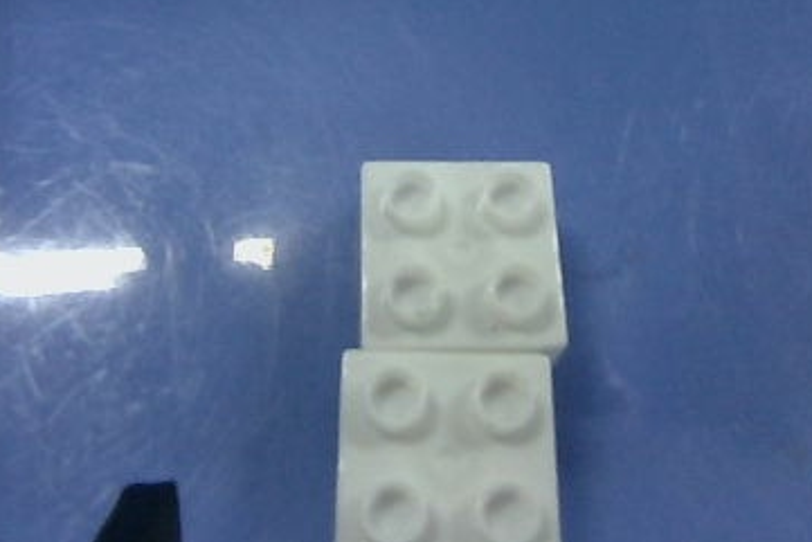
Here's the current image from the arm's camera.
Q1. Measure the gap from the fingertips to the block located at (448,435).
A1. Something like 0.6 inches.

